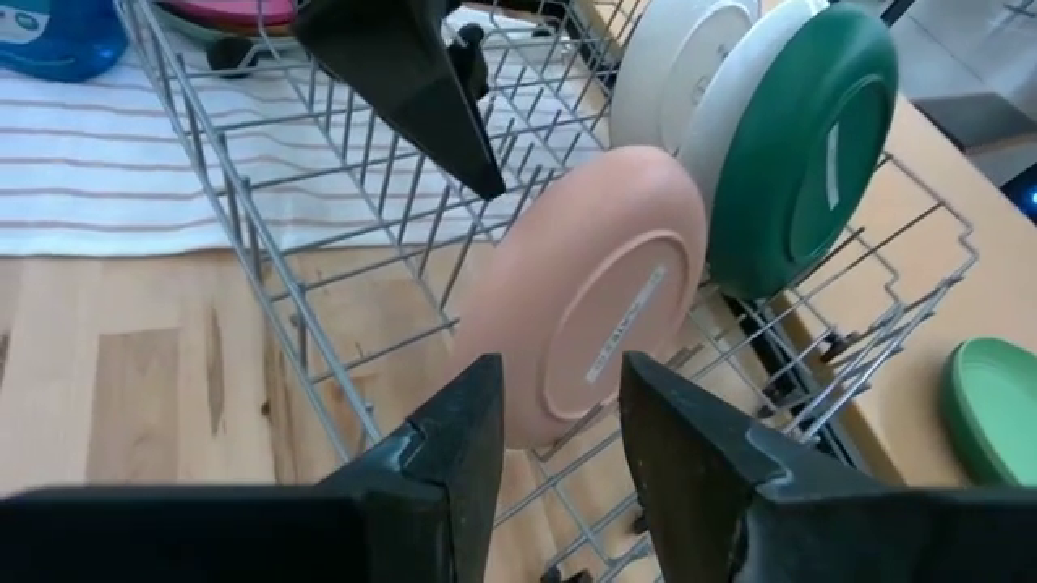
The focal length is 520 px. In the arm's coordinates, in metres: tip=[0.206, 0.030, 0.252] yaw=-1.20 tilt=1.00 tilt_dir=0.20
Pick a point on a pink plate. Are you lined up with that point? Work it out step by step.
Pink plate: at (580, 293)
Spot straight below the gripper: (419, 558)
Gap right in the picture ≈ 0.040 m
Gap up in the picture ≈ 0.084 m
Picture right, in the arm's axes = (cos(yaw), sin(yaw)) = (cos(-1.20), sin(-1.20)) = (0.362, -0.932)
Picture up, in the arm's axes = (-sin(yaw), cos(yaw)) = (0.932, 0.362)
Move = gap right × picture right + gap up × picture up = 0.040 × (0.362, -0.932) + 0.084 × (0.932, 0.362) = (0.093, -0.007) m
Goal = tip + move = (0.206, 0.030) + (0.093, -0.007) = (0.299, 0.023) m
Distance to move = √(0.093² + (-0.007)²) = 0.093 m
Lined up (within 0.02 m)? 0.093 ≥ 0.02, so no
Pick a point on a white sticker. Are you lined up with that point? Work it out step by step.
White sticker: at (657, 276)
Spot straight below the gripper: (419, 558)
Gap right in the picture ≈ 0.090 m
Gap up in the picture ≈ 0.114 m
Picture right, in the arm's axes = (cos(yaw), sin(yaw)) = (cos(-1.20), sin(-1.20)) = (0.362, -0.932)
Picture up, in the arm's axes = (-sin(yaw), cos(yaw)) = (0.932, 0.362)
Move = gap right × picture right + gap up × picture up = 0.090 × (0.362, -0.932) + 0.114 × (0.932, 0.362) = (0.139, -0.043) m
Goal = tip + move = (0.206, 0.030) + (0.139, -0.043) = (0.345, -0.013) m
Distance to move = √(0.139² + (-0.043)²) = 0.145 m
Lined up (within 0.02 m)? 0.145 ≥ 0.02, so no
